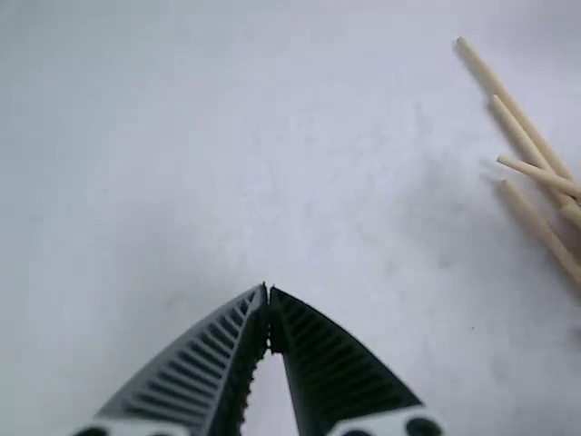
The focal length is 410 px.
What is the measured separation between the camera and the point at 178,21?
32.3 centimetres

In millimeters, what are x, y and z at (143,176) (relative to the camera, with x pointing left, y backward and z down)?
(94, -263, -26)

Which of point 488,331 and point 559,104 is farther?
point 559,104

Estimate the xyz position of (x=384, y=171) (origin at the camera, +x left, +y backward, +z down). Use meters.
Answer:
(-0.050, -0.222, -0.025)

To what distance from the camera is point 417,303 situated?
18.8cm

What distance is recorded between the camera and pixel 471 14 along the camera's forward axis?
9.93 inches

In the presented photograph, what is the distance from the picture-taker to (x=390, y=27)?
0.26 m

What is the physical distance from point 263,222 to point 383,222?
6.5cm

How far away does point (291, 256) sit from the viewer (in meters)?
0.21

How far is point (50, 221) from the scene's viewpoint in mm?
266

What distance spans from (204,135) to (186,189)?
0.04 metres

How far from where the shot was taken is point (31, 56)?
0.35 meters

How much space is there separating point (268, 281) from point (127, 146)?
14.4cm

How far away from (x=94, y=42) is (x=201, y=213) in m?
0.20

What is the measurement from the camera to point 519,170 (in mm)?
202

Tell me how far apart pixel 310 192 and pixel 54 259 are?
162mm

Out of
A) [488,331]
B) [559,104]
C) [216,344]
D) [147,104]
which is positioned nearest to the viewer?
[216,344]

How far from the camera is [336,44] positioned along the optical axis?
0.27m

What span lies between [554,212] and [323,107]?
135mm

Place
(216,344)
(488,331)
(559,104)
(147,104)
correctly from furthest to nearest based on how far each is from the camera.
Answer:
1. (147,104)
2. (559,104)
3. (488,331)
4. (216,344)

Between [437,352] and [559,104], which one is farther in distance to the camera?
[559,104]

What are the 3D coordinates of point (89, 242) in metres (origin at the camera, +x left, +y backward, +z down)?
(0.123, -0.251, 0.015)

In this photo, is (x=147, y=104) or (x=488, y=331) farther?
(x=147, y=104)
